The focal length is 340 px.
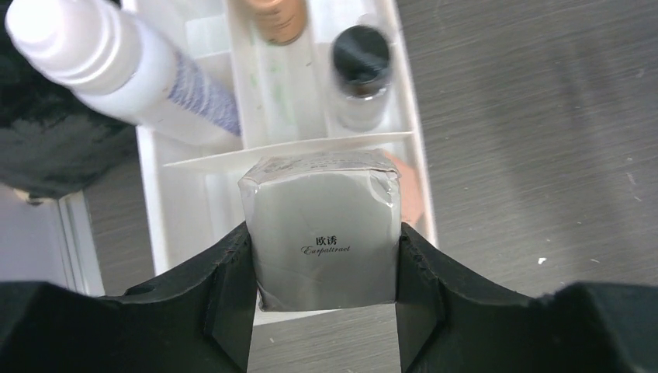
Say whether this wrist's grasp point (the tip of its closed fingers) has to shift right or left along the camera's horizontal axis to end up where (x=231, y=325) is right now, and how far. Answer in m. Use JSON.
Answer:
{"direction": "left", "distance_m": 0.026}

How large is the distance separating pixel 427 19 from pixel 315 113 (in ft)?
1.002

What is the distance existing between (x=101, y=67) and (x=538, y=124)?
47.7 cm

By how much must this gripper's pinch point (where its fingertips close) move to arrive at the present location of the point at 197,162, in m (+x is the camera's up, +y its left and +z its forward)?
(0.035, 0.082, 0.065)

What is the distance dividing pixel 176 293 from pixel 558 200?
0.486m

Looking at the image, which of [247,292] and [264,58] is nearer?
[247,292]

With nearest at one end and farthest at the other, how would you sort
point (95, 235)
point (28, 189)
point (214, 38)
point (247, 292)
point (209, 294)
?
point (209, 294), point (247, 292), point (214, 38), point (28, 189), point (95, 235)

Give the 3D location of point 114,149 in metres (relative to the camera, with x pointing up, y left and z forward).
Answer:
(0.047, 0.255, 0.396)

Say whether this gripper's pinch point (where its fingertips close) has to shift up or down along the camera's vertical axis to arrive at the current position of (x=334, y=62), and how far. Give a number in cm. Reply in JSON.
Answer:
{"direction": "up", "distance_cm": 7.8}

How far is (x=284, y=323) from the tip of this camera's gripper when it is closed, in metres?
0.344

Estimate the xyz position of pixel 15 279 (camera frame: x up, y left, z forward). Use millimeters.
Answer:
(-124, 428, 454)

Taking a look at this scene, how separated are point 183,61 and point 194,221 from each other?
0.409 feet

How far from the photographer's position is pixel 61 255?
49.2 centimetres

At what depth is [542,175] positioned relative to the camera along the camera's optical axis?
43.1cm

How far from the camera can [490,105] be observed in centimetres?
44.0

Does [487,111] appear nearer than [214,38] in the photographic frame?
No

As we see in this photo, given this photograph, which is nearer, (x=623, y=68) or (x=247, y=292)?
(x=247, y=292)

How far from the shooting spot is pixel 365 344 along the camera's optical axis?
43.8 centimetres

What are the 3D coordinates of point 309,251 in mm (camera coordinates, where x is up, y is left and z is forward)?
(-22, 7, 118)

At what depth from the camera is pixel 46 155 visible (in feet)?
1.164

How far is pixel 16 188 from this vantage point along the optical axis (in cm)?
42.0

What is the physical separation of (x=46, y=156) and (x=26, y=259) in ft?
0.717

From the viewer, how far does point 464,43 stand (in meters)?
0.446

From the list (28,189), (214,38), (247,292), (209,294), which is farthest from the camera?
(28,189)

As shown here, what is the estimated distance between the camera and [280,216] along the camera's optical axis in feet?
0.378

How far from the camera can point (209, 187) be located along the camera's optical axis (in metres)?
0.254

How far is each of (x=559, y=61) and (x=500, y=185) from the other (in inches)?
7.12
